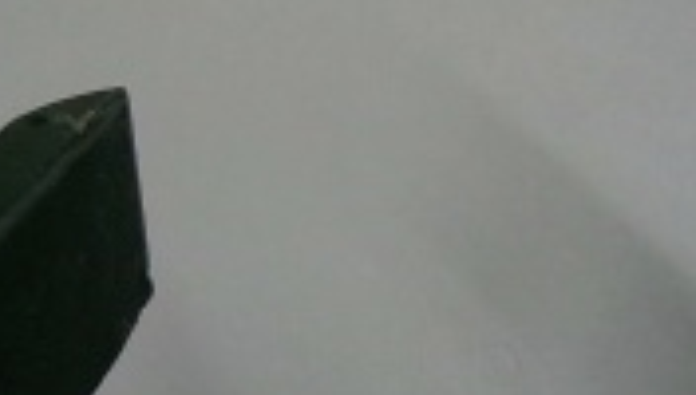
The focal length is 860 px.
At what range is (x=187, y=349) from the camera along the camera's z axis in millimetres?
165

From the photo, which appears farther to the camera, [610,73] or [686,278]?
[610,73]

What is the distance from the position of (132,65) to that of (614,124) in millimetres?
115

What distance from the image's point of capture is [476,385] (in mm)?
141

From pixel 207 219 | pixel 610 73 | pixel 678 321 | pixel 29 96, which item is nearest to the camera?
pixel 678 321

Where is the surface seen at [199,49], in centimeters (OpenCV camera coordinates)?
(-3.4, -3.5, 20.1)

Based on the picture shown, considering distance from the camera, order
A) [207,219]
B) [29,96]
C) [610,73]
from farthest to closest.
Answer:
1. [29,96]
2. [207,219]
3. [610,73]

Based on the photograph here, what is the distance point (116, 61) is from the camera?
0.210 metres

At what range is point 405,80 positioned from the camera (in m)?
0.175

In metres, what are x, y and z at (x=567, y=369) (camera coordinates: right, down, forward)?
(0.035, 0.027, 0.137)

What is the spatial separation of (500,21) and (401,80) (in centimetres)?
2.4

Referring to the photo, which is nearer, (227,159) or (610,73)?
(610,73)

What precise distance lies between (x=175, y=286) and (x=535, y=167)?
0.242 feet

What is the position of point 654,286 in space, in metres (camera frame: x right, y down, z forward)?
(0.050, 0.014, 0.137)

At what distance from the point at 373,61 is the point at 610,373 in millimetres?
81

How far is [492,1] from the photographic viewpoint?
0.175 metres

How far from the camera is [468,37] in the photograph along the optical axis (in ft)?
0.570

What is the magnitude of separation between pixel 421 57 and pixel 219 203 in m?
0.051

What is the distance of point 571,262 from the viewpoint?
0.144m

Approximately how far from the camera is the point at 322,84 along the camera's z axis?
18.2cm

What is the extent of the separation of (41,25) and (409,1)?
0.102 metres

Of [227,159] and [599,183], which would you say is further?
[227,159]

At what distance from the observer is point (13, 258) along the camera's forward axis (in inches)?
2.93
